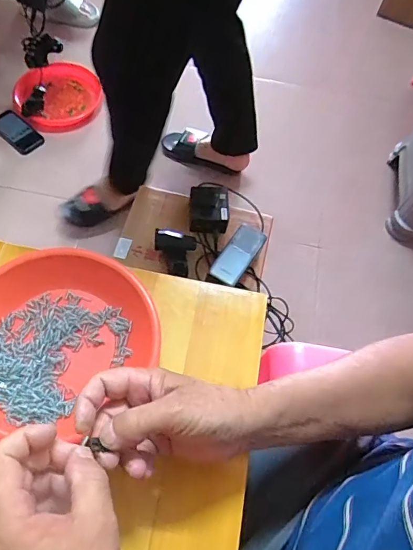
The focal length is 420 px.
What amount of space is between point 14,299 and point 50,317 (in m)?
0.042

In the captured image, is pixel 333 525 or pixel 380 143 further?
pixel 380 143

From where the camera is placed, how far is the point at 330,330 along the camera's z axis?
120.5cm

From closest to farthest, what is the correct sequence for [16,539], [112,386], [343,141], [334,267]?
[16,539]
[112,386]
[334,267]
[343,141]

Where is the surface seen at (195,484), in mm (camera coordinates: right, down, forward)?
(-11, 191, 377)

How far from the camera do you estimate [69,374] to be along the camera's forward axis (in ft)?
1.309

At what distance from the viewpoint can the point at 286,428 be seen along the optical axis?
0.345m

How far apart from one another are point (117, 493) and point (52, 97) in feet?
3.898

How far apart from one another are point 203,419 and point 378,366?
173 mm

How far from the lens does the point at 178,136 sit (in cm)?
119.4

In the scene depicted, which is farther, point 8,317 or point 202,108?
point 202,108

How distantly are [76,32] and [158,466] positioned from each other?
4.989 ft

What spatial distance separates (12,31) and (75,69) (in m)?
0.369

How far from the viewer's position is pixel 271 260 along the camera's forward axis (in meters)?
1.188

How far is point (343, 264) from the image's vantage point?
119.6cm

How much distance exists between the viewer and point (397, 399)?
0.379 metres

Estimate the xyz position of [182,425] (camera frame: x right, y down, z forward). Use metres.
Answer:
(-0.018, 0.108, 0.297)

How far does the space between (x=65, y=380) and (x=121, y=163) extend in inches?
26.81

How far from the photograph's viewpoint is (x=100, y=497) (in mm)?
249

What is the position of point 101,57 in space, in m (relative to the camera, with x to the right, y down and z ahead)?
(-0.183, -0.376, 0.744)

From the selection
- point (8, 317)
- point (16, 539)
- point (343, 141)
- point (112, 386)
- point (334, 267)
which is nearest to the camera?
point (16, 539)

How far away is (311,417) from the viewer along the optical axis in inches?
13.91

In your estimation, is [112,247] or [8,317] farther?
[112,247]
